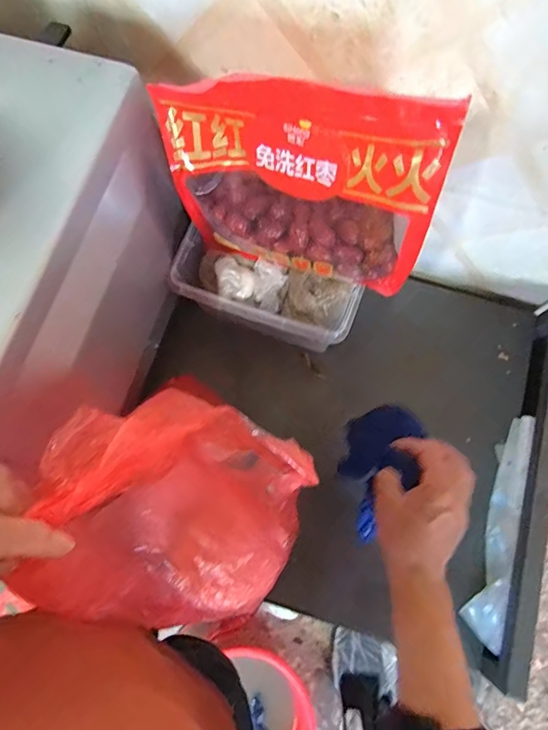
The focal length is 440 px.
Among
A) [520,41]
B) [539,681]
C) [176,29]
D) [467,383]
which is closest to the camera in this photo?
[520,41]

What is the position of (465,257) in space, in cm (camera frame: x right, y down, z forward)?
(22.8, -12.8, 52.7)

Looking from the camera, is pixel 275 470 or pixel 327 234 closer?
pixel 275 470

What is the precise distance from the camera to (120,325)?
1.438 feet

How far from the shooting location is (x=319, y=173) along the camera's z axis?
1.120ft

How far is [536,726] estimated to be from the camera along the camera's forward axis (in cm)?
106.1

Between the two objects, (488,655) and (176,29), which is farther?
(488,655)

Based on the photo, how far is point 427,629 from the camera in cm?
33.1

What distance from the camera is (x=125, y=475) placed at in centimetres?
25.0

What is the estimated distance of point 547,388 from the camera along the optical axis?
0.497 m

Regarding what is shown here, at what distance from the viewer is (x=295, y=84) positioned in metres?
0.295

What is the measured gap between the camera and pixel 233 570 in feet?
1.408

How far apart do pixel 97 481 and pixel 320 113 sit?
0.912 feet

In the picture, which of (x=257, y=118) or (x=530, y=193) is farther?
(x=530, y=193)

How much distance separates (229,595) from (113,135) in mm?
422

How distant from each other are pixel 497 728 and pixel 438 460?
1.085 meters

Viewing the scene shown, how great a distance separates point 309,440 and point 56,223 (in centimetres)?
35.9

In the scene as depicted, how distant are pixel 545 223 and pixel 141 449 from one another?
0.441 m

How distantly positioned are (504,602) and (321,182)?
1.451 feet

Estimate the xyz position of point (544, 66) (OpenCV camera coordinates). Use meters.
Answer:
(0.187, -0.206, 0.305)

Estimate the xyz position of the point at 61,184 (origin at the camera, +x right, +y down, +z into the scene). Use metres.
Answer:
(-0.145, -0.124, 0.303)

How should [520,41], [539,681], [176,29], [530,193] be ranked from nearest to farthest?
[520,41], [176,29], [530,193], [539,681]

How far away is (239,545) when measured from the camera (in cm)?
41.1
